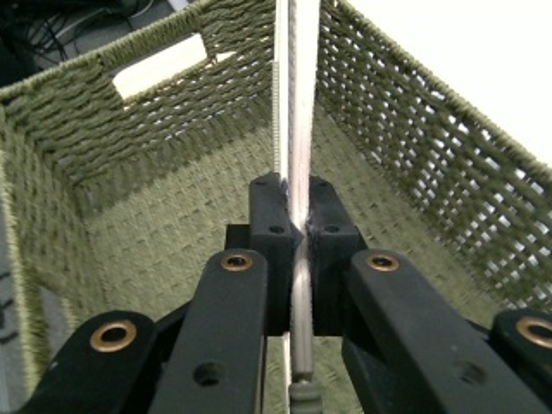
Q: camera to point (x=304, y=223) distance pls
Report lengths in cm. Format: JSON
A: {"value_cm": 9.4}
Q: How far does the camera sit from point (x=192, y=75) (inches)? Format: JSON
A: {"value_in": 12.7}
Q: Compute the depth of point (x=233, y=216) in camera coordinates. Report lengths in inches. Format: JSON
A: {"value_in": 12.4}
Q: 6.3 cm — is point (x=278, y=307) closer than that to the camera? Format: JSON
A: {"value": false}
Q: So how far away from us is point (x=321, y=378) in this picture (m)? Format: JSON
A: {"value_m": 0.250}
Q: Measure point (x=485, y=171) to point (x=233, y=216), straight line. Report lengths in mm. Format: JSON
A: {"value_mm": 187}
